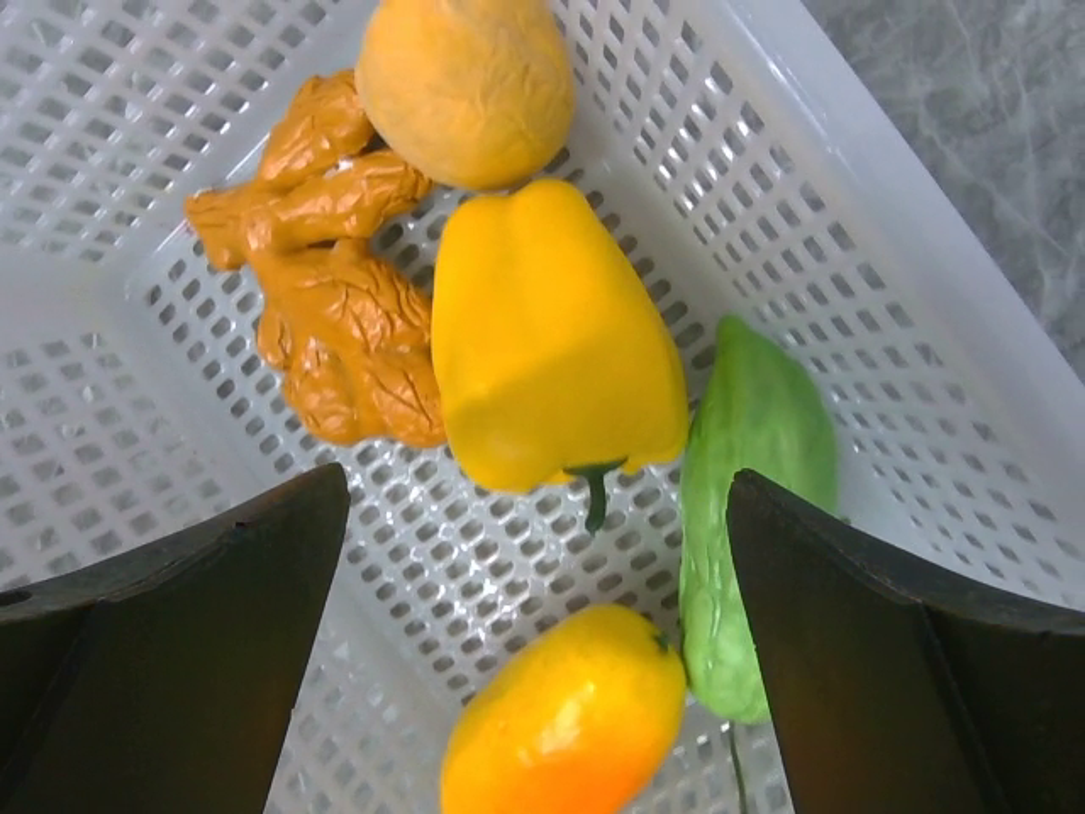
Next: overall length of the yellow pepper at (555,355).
4.0 inches.

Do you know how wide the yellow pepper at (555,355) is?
2.5 inches.

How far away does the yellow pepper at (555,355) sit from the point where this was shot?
6.9 inches.

